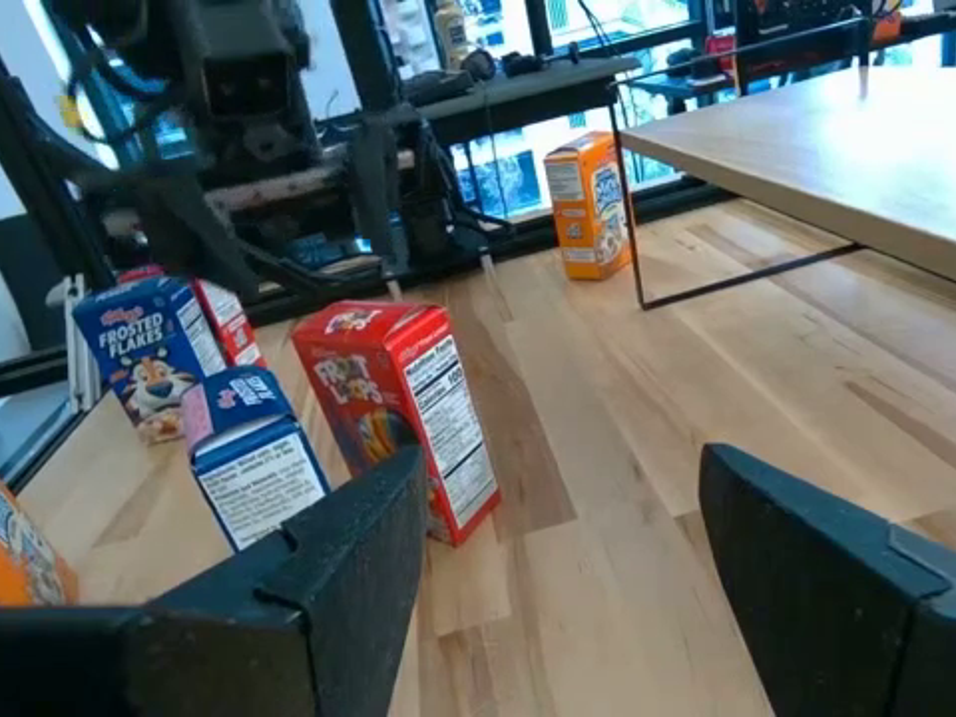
- Compute the real length of the orange box at (584, 180). (in inches)
= 5.0
- Measure how far the red box at (375, 349) and the orange box at (584, 180) are from each other. (in inches)
= 13.9
- Which is closer: the orange box at (584, 180), the blue cereal box at (255, 471)?
= blue cereal box
